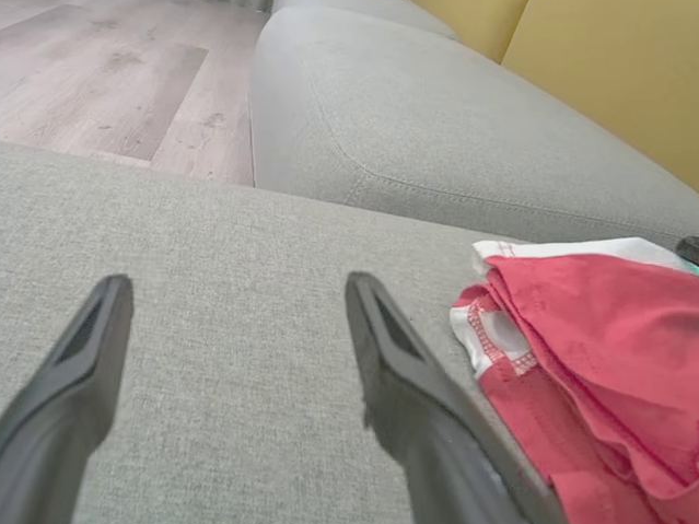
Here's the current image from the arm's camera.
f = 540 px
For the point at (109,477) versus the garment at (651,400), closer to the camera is the point at (109,477).
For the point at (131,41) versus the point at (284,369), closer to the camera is the point at (284,369).
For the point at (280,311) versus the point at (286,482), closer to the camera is the point at (286,482).
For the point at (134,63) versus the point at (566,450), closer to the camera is the point at (566,450).
